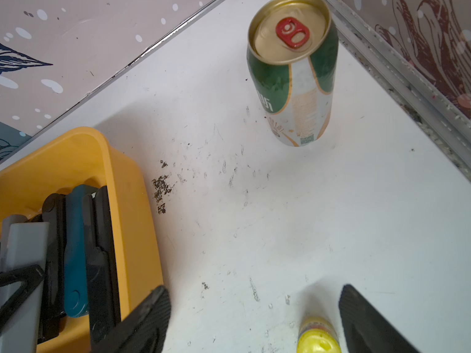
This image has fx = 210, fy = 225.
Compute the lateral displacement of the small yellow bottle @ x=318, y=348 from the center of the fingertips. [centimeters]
right by 4.7
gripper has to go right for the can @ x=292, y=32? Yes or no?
yes
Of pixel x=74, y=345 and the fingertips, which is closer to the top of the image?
the fingertips
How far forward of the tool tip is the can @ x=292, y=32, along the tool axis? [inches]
3.8
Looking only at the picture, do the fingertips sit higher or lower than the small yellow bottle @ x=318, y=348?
higher
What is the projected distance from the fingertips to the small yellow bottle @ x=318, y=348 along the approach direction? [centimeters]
2.3
